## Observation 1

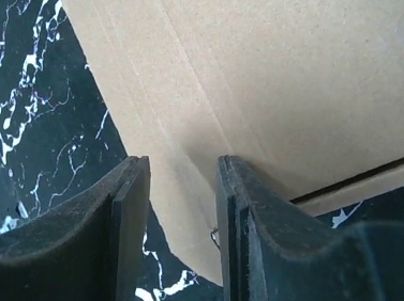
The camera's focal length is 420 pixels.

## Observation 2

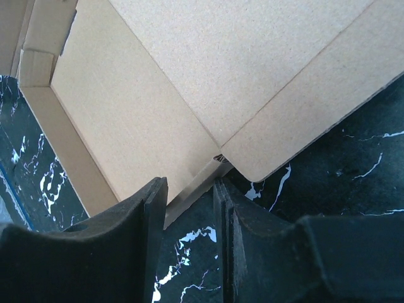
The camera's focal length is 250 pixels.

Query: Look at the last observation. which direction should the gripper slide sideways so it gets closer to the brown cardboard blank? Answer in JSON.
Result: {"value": "left"}
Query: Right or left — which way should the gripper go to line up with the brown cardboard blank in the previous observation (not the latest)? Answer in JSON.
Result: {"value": "right"}
